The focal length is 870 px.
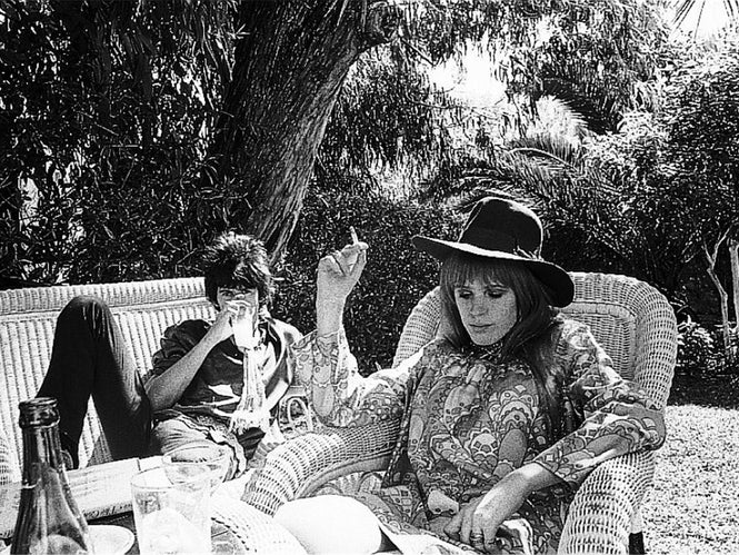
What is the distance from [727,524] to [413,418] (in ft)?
6.44

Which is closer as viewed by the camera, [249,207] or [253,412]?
[253,412]

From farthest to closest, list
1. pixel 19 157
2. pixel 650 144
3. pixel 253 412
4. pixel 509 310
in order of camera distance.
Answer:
pixel 650 144 → pixel 19 157 → pixel 253 412 → pixel 509 310

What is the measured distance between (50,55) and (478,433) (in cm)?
238

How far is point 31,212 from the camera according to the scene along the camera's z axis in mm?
3411

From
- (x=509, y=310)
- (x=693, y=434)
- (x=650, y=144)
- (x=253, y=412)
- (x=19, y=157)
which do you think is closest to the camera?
(x=509, y=310)

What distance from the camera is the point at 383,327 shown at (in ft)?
15.9

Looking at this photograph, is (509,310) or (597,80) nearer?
(509,310)

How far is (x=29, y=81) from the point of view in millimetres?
3217

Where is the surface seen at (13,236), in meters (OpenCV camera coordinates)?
(-1.34, -0.15, 3.24)

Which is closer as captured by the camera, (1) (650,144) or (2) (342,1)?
(2) (342,1)

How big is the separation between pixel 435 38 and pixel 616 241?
5.59 ft

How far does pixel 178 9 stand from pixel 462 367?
2.05 metres

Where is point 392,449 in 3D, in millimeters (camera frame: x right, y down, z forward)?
(52, 387, 1949)

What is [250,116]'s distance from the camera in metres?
3.74

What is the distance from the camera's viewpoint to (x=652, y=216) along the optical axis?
515 cm

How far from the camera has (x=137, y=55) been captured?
329cm

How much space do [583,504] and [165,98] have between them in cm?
263

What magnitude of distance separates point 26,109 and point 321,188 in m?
1.87

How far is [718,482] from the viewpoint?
12.2ft

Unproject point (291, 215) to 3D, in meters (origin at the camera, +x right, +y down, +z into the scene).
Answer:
(-0.35, -0.28, 3.87)

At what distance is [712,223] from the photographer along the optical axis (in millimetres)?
4908

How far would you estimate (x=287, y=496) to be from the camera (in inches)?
66.1
